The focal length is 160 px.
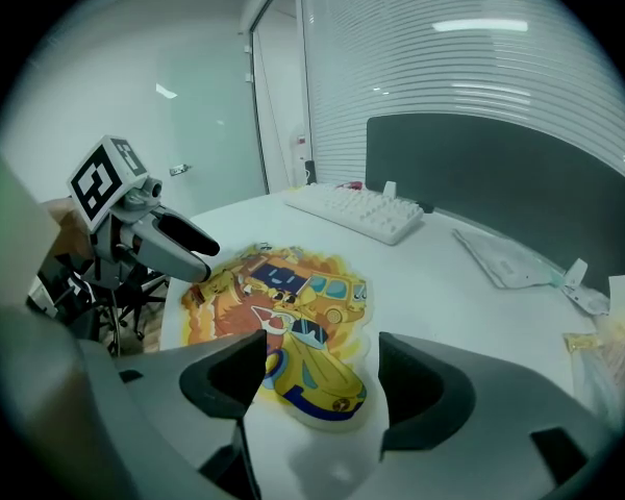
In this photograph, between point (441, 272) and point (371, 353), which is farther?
point (441, 272)

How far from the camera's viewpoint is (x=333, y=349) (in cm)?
11.3

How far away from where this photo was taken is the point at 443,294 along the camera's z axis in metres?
0.145

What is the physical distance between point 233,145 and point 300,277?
1662 mm

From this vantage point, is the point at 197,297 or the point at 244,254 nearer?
the point at 197,297

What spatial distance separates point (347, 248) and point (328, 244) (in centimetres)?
3.2

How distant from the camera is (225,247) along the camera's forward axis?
27.8 centimetres

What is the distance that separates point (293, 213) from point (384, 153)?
0.335 m

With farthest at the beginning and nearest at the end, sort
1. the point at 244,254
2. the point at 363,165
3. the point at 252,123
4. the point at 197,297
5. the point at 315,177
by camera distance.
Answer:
the point at 252,123 > the point at 315,177 > the point at 363,165 > the point at 244,254 > the point at 197,297

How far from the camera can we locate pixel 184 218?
204 millimetres

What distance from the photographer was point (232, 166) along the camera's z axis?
1.352 metres

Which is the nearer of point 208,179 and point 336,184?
point 336,184

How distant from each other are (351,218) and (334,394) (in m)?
0.263

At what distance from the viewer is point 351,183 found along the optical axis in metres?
0.514

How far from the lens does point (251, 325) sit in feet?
0.445

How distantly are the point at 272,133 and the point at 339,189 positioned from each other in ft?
5.456

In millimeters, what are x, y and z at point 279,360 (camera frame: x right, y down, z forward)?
(-27, 88, 107)

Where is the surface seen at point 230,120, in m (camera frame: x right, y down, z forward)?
(-0.762, -1.208, 1.137)

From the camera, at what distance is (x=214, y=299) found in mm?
165

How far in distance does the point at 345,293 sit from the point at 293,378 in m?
0.098

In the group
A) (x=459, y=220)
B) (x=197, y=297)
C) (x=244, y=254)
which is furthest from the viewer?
(x=459, y=220)

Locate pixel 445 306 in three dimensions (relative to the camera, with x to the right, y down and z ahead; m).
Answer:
(0.142, 0.060, 0.131)

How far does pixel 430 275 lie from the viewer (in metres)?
0.173
